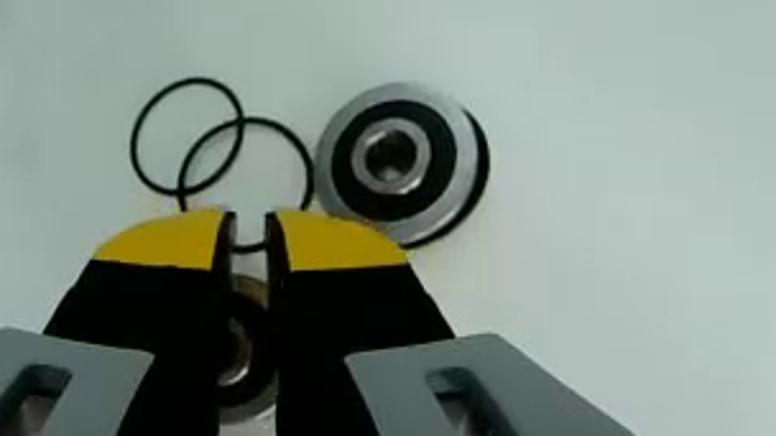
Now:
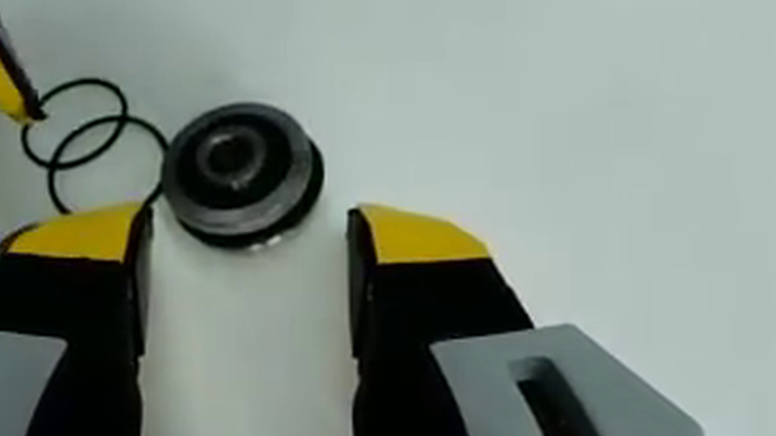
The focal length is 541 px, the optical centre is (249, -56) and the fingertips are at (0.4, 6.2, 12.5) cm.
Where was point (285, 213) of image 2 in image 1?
[458, 209]
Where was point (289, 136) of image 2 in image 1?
[446, 118]
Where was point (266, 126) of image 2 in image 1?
[418, 112]
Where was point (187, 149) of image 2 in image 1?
[339, 155]
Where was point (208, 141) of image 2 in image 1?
[360, 144]
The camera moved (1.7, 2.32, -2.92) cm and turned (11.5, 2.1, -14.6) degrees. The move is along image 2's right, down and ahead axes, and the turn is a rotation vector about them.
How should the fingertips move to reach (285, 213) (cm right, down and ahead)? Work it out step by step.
Same point in image 1: (458, 209)
Lens distortion: too large to triangulate
Estimated depth ≈ 12.1 cm
Right of the camera ≈ 0.9 cm
Down from the camera ≈ 6.6 cm
From the fingertips = (right, down, depth) − fingertips = (0.9, 6.6, 12.1) − (0.4, 6.2, 12.5) = (0.5, 0.4, -0.4) cm
Would the fingertips close on that exact spot? yes
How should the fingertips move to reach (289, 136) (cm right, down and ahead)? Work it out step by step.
Same point in image 1: (446, 118)
Lens distortion: large, but it mostly cancels out here
Corrected for the turn = (446, 118) rotated by (-11.5, -2.1, 14.6) degrees = (374, 291)
Parallax in y = 291 − 136 = 155 px
Pixels from centre = 291 − (-56) = 347 px
Depth = (focal length × move down − pixels from centre × move ahead) / parallax = (541 × 2.32 − 347 × (-2.92)) / 155 = (1255.12 − (-1013.24)) / 155 = 2268.36 / 155 = 14.6 cm
Right of the camera ≈ 1.2 cm
Down from the camera ≈ 5.4 cm
From the fingertips = (right, down, depth) − fingertips = (1.2, 5.4, 14.6) − (0.4, 6.2, 12.5) = (0.8, -0.8, 2.1) cm
Would the fingertips close on that exact spot? no
